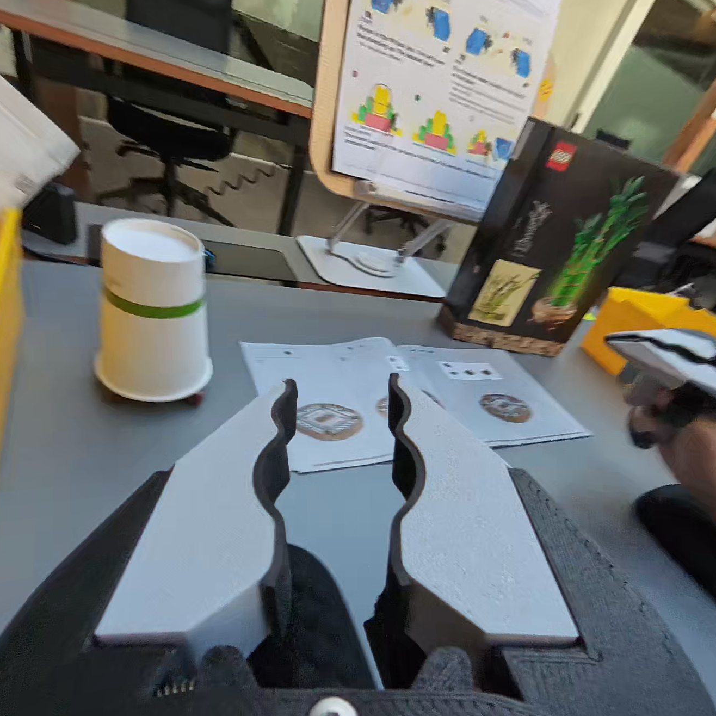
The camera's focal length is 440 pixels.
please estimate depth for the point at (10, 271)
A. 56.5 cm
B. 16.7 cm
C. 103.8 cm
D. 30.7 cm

D.

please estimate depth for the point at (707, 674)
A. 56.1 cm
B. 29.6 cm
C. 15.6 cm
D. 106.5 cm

B.

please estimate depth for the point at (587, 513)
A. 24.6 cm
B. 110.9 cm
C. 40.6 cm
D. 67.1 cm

C.

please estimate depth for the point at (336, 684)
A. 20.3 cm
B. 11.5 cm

A.

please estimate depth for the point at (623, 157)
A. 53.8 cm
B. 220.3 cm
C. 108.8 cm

A.

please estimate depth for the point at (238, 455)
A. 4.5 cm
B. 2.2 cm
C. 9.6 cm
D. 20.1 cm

C.

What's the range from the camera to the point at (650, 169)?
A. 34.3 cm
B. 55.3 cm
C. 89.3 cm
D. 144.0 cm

B.

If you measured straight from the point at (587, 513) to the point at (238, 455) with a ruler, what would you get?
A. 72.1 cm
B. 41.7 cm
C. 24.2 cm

B.

